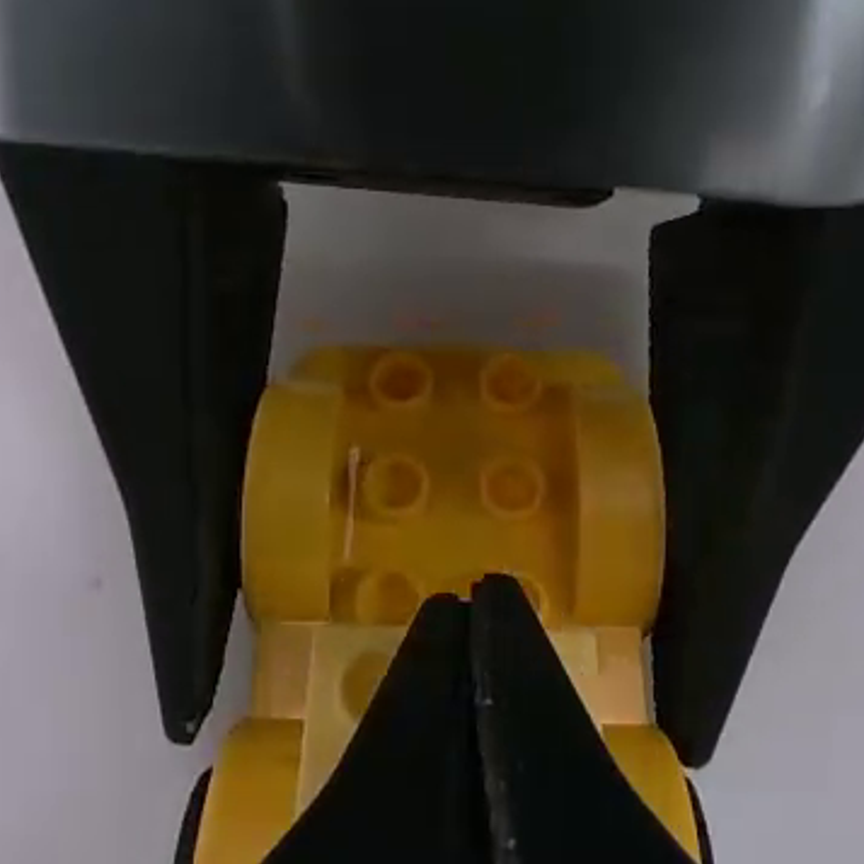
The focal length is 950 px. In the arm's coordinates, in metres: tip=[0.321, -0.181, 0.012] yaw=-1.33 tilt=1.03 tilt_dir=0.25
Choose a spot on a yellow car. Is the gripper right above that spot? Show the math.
Yellow car: pixel (448, 485)
Where the gripper would land: (478, 722)
Error right in the image ≈ -0.003 m
Error up in the image ≈ 0.024 m
Image right, in the arm's axes = (cos(yaw), sin(yaw)) = (cos(-1.33), sin(-1.33)) = (0.238, -0.971)
Image up, in the arm's axes = (-sin(yaw), cos(yaw)) = (0.971, 0.238)
Move = error right * image right + error up * image up = -0.003 * (0.238, -0.971) + 0.024 * (0.971, 0.238) = (0.023, 0.009) m
Target = tip + move = (0.321, -0.181) + (0.023, 0.009) = (0.344, -0.172) m
Distance to move = sqrt(0.023^2 + 0.009^2) = 0.025 m
Lined up (within 0.02 m)? 0.025 >= 0.02, so no
